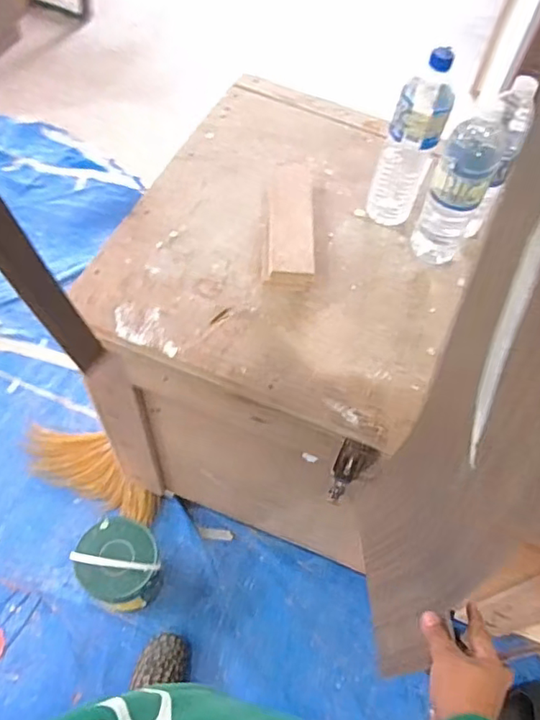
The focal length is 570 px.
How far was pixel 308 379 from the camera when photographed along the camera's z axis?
31.46 inches

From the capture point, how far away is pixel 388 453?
2.472 ft

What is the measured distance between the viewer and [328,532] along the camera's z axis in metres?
1.12

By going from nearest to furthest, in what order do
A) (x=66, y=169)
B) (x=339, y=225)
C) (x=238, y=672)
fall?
(x=339, y=225) < (x=238, y=672) < (x=66, y=169)

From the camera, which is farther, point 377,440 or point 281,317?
point 281,317

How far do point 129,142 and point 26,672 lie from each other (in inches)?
67.43

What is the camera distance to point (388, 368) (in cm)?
82.0

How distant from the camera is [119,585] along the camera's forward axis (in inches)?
45.37

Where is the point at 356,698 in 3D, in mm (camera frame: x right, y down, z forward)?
(195, 766, 1214)

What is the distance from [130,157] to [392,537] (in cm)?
174.6

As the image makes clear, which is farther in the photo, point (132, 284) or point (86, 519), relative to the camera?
point (86, 519)

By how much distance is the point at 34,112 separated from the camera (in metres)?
2.27

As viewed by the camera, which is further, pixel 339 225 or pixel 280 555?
pixel 280 555

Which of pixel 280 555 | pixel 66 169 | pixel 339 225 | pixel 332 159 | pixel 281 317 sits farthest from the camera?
pixel 66 169

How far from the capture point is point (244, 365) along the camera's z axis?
80.0 cm

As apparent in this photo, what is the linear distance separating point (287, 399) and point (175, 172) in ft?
1.49

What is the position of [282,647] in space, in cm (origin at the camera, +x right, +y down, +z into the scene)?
(3.0, 67.8, 127.9)

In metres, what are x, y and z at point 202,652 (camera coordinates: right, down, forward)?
(-0.157, 0.680, 1.264)

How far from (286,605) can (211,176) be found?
38.18 inches

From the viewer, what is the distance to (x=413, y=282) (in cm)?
91.4

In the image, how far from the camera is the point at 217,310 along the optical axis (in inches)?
33.20

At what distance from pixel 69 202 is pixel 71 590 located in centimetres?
123.3

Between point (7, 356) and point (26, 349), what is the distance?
2.10 inches
